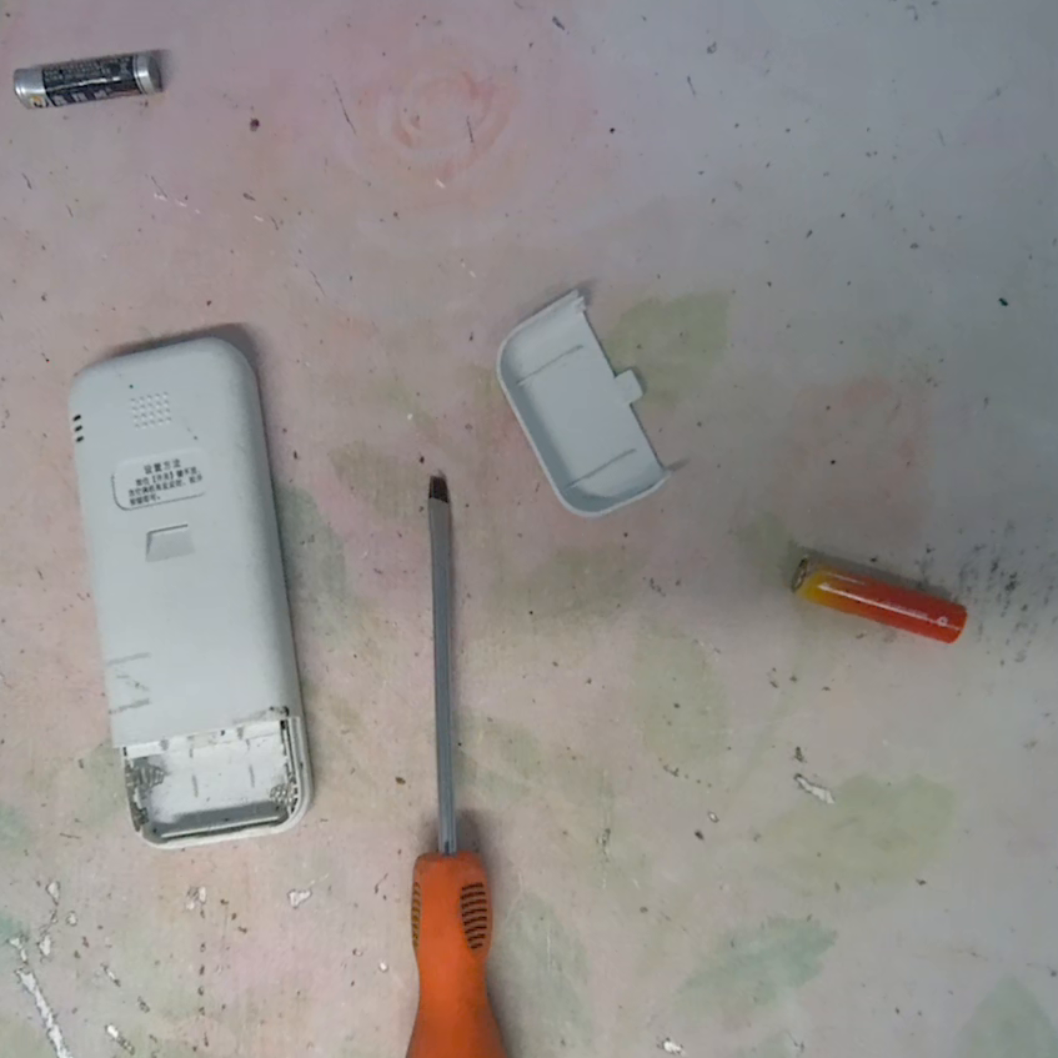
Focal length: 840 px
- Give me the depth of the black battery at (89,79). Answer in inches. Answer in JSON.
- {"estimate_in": 10.0}
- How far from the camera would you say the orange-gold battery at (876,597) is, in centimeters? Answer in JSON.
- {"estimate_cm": 22.4}
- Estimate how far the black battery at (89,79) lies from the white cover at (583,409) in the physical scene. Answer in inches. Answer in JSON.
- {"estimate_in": 6.9}
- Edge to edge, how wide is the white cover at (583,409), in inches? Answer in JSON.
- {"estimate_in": 1.3}
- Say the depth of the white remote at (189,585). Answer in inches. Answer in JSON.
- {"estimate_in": 9.4}
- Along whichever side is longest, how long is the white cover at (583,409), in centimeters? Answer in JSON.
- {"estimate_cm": 5.8}
